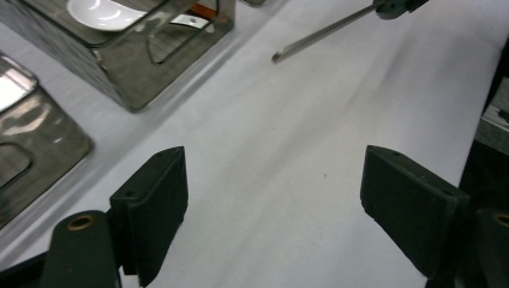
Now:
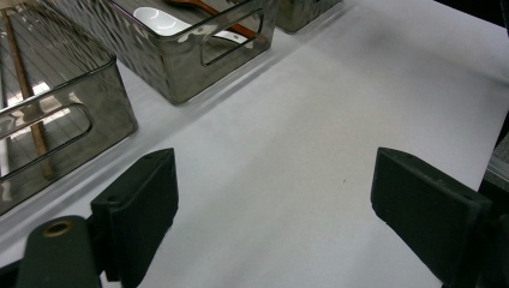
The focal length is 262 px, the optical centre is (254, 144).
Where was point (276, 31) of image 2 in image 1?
[239, 6]
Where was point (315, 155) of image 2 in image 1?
[292, 150]
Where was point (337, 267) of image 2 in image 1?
[323, 271]
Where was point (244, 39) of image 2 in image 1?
[203, 21]
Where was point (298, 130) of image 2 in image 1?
[272, 123]
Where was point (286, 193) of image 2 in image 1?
[264, 199]
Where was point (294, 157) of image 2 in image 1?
[270, 156]
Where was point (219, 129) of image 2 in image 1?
[185, 134]
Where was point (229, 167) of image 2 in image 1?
[201, 177]
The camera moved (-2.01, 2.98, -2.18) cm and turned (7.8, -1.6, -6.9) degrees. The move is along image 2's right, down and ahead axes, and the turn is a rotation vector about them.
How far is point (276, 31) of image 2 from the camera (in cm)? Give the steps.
Same point in image 1: (239, 6)
Lens distortion: small
With the camera's turn undone = (239, 6) rotated by (-7.8, 1.6, 6.9) degrees = (261, 48)
Shift in y = 48 - 31 = 17 px
Pixels from centre = 48 - 144 = -96 px
Depth = (focal length * move down - pixels from centre * move ahead) / shift = (262 * 2.98 - (-96) * (-2.18)) / 17 = (780.76 - 209.28) / 17 = 571.48 / 17 = 33.6 cm
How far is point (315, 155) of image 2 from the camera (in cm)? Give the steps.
Same point in image 1: (292, 150)
Lens distortion: small
With the camera's turn undone = (292, 150) rotated by (-7.8, 1.6, 6.9) degrees = (297, 191)
Shift in y = 191 - 155 = 36 px
Pixels from centre = 191 - 144 = 47 px
Depth = (focal length * move down - pixels from centre * move ahead) / shift = (262 * 2.98 - 47 * (-2.18)) / 36 = (780.76 - (-102.46)) / 36 = 883.22 / 36 = 24.5 cm
